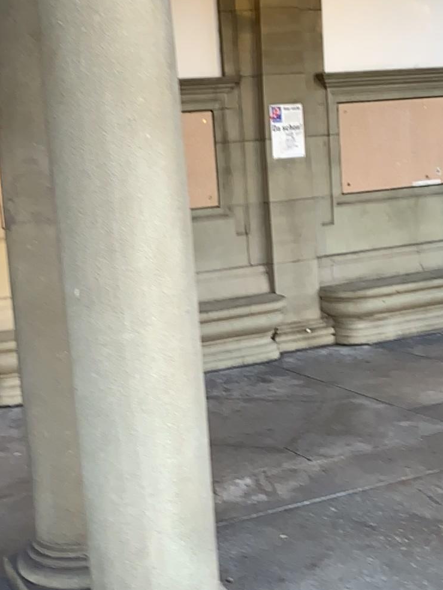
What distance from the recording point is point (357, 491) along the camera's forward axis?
178 inches

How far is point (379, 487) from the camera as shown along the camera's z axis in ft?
14.9

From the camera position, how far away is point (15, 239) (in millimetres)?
3408

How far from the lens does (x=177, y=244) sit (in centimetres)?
282

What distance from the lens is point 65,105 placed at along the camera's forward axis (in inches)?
106

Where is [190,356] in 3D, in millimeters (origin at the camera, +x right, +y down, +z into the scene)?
(-94, 189, 2914)

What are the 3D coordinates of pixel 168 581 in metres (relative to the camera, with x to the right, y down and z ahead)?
(-0.16, 0.87, 2.88)

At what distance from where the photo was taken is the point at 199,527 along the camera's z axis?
2.96 metres

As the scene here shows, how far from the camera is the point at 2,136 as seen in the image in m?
3.35

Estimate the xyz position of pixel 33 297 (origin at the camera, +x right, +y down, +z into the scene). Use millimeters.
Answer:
(-664, 11, 3346)

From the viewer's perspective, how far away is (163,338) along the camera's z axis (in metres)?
2.81

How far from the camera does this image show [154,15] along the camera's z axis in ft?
8.87
